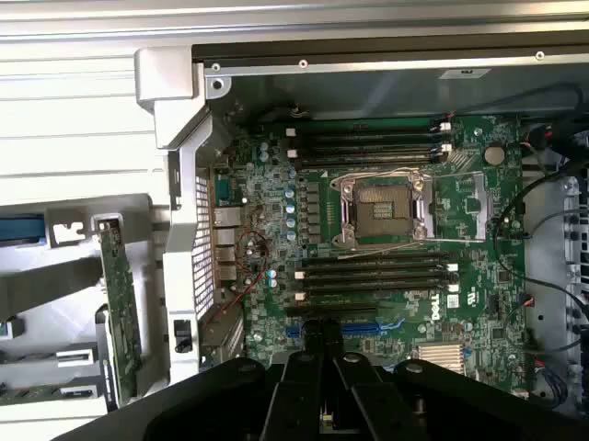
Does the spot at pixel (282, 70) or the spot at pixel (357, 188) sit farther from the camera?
spot at pixel (357, 188)
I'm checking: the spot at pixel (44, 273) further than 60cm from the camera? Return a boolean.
false
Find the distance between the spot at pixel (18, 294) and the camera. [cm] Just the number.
26.1
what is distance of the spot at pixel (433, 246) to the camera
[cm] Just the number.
36.0
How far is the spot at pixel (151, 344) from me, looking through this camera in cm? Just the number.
37.7
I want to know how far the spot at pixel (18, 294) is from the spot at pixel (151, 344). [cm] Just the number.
14.8
